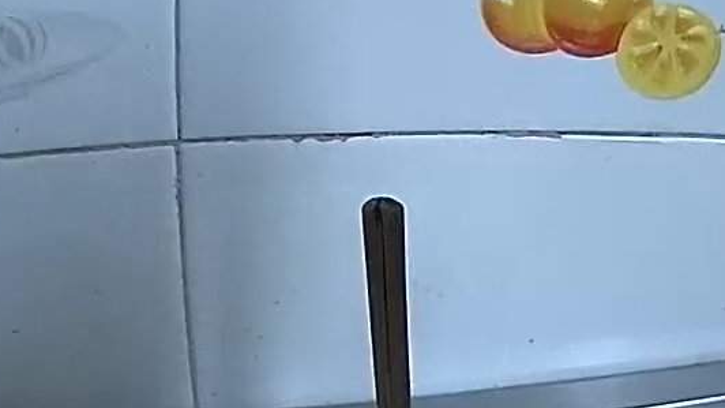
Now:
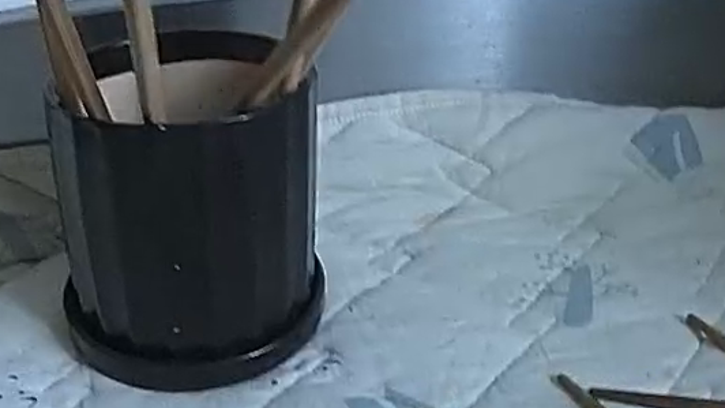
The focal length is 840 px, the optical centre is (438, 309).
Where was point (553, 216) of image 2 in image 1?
out of view
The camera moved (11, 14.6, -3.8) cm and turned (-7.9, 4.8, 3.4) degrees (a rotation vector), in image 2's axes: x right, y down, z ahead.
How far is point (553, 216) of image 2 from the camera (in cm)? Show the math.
Match in image 1: out of view, so can't triangulate
Estimated depth ≈ 44.0 cm
